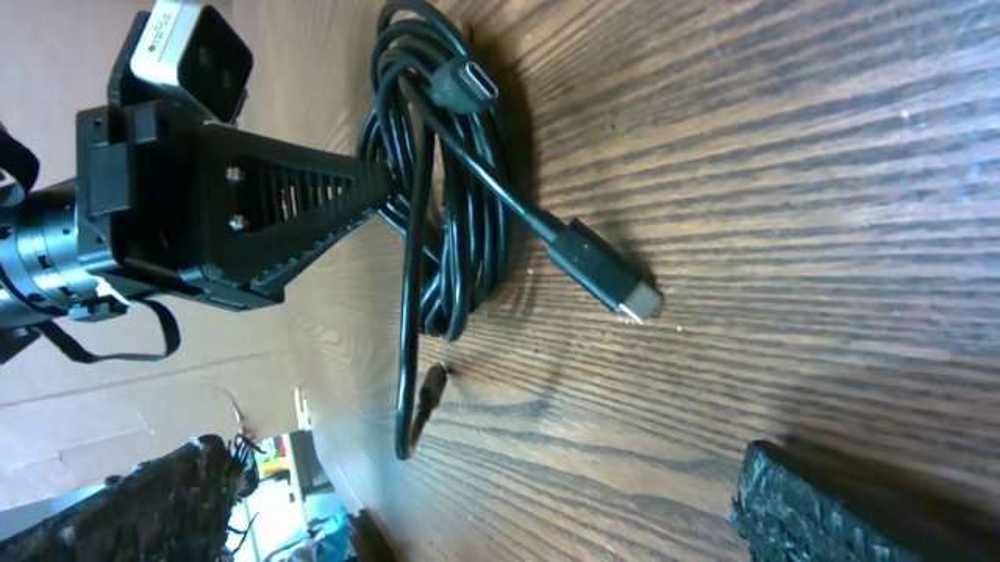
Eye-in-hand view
**Question:** How far is the plug at 582,252 from the fingertips, broken down into sideways, up-down and forward-back (cm)? Round it. Tell me briefly.
**Answer:** Should be 2 cm right, 2 cm up and 5 cm forward.

